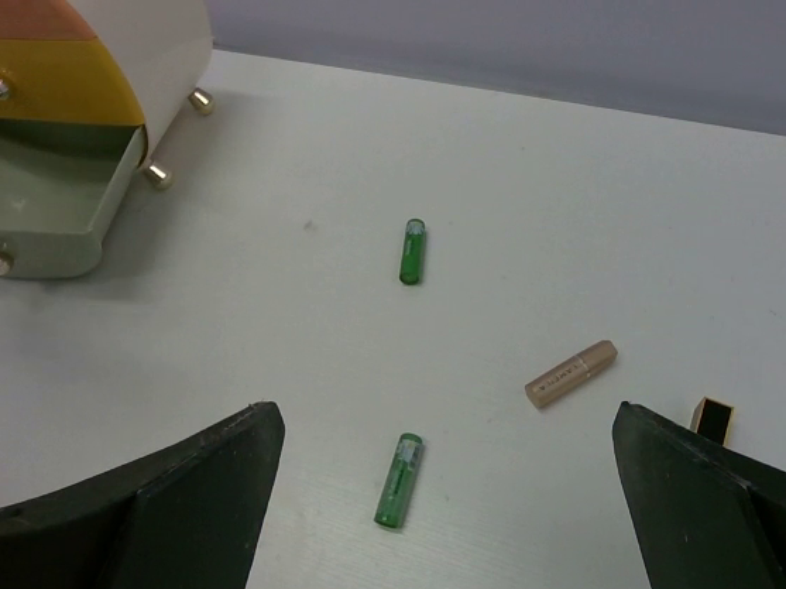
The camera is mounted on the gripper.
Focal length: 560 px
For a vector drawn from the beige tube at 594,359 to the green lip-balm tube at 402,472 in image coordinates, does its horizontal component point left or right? Left.
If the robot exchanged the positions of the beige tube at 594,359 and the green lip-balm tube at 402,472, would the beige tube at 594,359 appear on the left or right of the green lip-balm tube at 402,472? Left.
